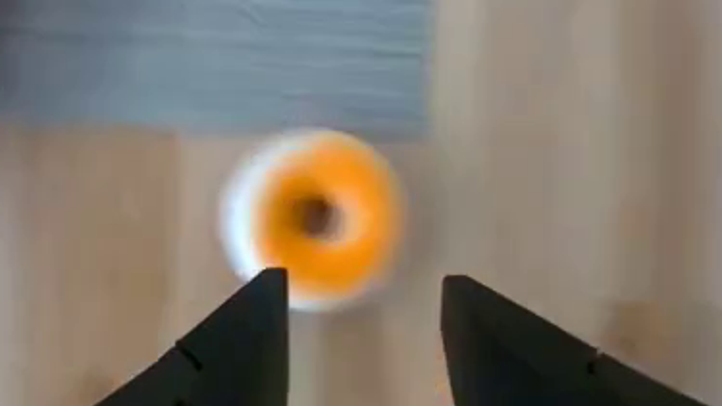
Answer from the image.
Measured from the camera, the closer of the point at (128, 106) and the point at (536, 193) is the point at (128, 106).
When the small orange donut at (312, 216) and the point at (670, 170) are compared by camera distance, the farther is the point at (670, 170).
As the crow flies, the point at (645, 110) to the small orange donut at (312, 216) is 12.7 centimeters.
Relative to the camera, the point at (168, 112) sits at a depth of 18.9 centimeters.
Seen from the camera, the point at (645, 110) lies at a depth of 22.5 centimeters.
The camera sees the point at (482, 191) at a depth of 21.1 centimeters.
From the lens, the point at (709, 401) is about 22.9 centimeters away.
